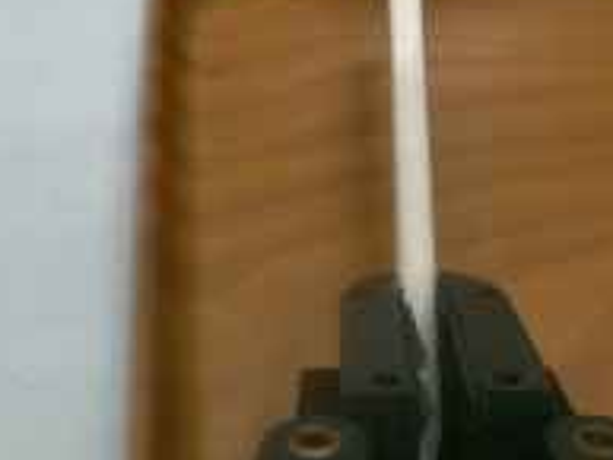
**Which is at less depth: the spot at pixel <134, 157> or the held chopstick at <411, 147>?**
held chopstick at <411, 147>

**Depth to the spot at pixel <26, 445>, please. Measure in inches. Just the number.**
4.4

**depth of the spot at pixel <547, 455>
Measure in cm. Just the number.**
6.4

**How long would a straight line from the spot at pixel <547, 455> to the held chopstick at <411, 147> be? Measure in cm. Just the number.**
5.6

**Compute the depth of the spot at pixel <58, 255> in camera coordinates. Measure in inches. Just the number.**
5.2

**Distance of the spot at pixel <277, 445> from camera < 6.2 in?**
Yes

